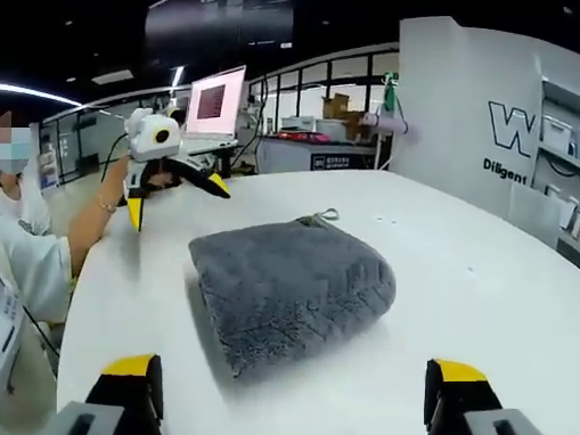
(1) Which is farther from the spot the photo was taken from, the point at (x=210, y=346) or the lit screen near (x=213, y=101)?
Solution: The lit screen near (x=213, y=101).
(2) Guess how far the point at (x=219, y=101) is from the lens.
Solution: Approx. 0.697 m.
(3) So how much further back is the point at (x=402, y=107) than the point at (x=177, y=298), then?
Solution: Approx. 2.047 m.
